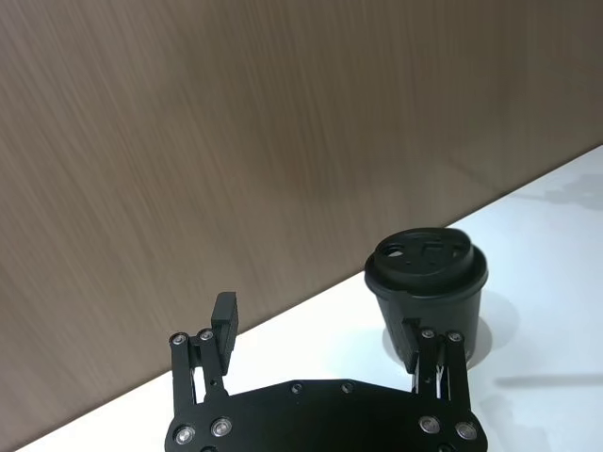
Of the pair pixel (227, 149) and pixel (456, 324), the one farther out is pixel (227, 149).
Of pixel (177, 390) and pixel (230, 113), the more remote from the camera is pixel (230, 113).
The scene depth at pixel (94, 186) is 31.4 cm.
